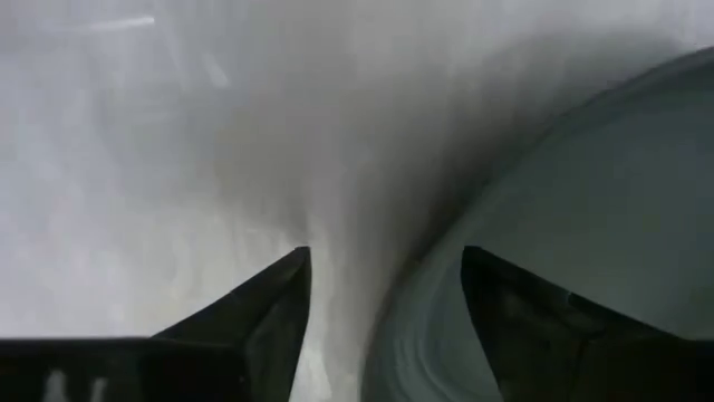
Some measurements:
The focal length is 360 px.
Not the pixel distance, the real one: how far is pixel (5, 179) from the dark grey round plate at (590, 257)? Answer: 18.2 centimetres
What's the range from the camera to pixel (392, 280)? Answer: 12.7 centimetres
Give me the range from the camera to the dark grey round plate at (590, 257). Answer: 13.1 centimetres
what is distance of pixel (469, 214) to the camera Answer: 12.1 centimetres
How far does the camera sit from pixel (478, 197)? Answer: 11.9 centimetres
